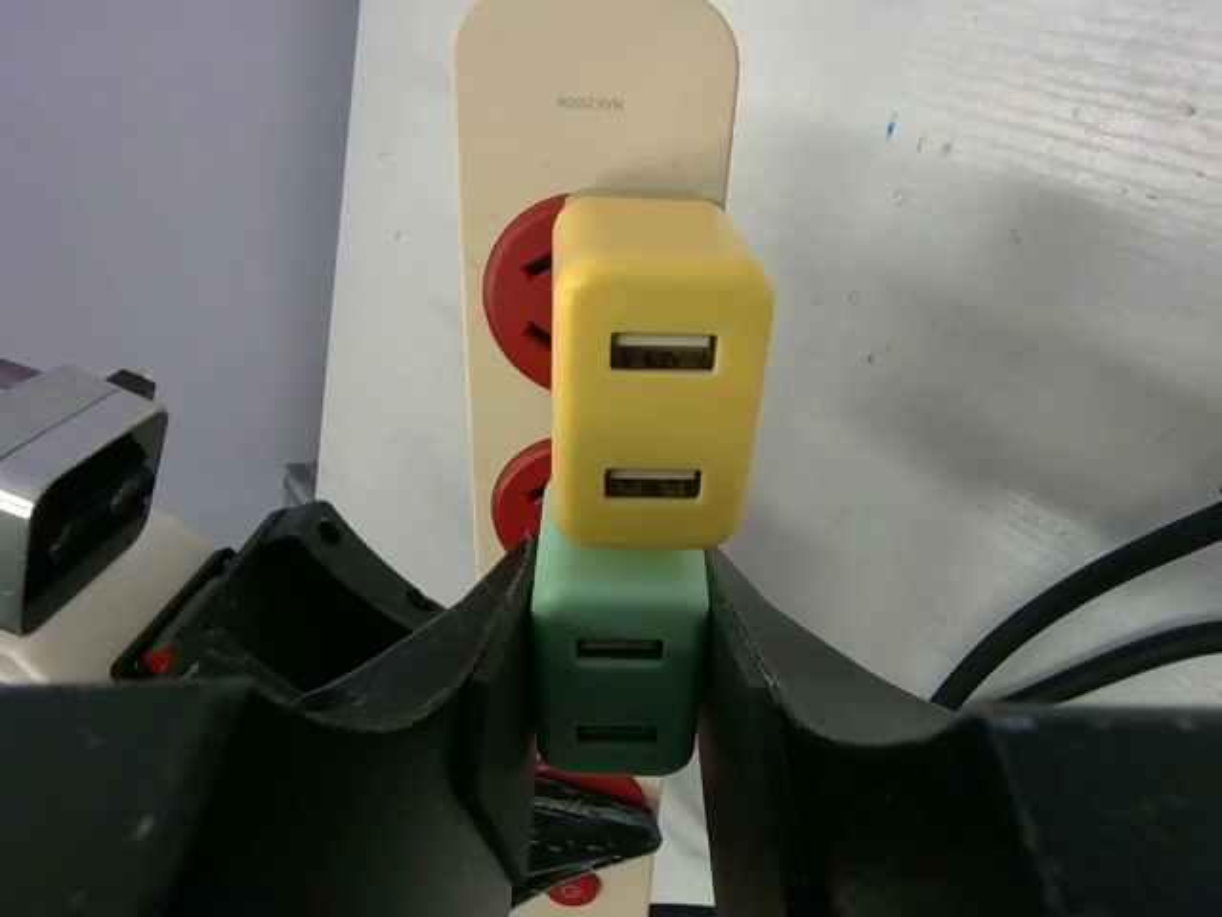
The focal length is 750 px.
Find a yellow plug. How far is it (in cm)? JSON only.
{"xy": [663, 295], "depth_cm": 8.7}
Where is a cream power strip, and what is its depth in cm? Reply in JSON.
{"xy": [579, 94], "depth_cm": 11.3}
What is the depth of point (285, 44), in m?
0.440
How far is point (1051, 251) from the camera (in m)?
0.181
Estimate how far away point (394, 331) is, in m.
0.442
